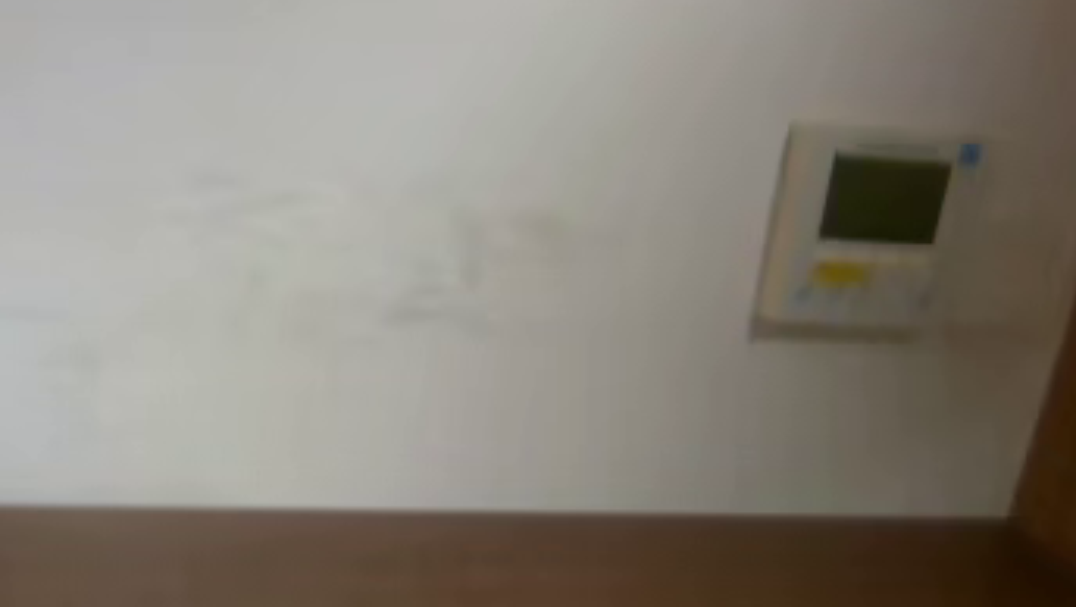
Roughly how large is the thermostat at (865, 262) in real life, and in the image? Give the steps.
Actual size ≈ 12.6 cm
Edge pixels: (852, 334), (889, 131)
Apparent size = √((889 - 852)² + (334 - 131)²) = 206 px
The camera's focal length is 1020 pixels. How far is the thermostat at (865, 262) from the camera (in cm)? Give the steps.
Distance = focal length · actual size / apparent size = 1020 · 12.6 / 206 = 62.4 cm
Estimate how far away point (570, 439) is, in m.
0.655
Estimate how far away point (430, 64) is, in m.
0.567
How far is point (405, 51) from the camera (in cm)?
56.4
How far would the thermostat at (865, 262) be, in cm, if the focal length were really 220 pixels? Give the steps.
Distance = focal length · actual size / apparent size = 220 · 12.6 / 206 = 13.5 cm
